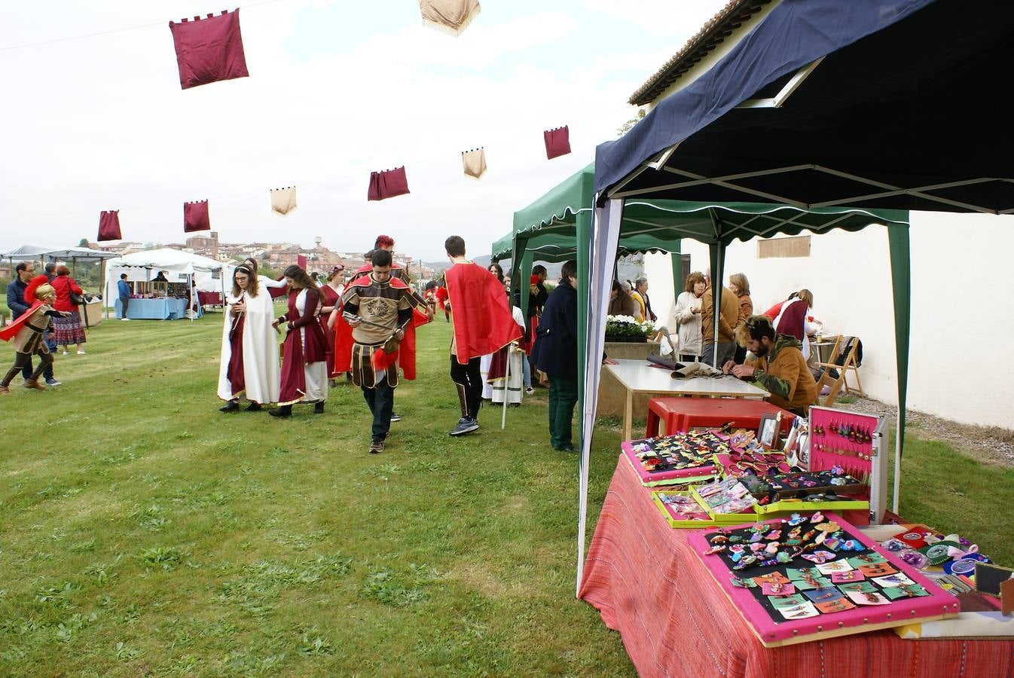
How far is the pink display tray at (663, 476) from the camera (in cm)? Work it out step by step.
Edge pixels: (621, 444), (716, 472)
Physical size ~ 39.5 cm
Apparent size = sqrt((716 - 621)**2 + (472 - 444)**2) = 99 px
Focal length ~ 640 px
Distance = focal length * physical size / apparent size = 640 * 39.5 / 99 = 255.4 cm
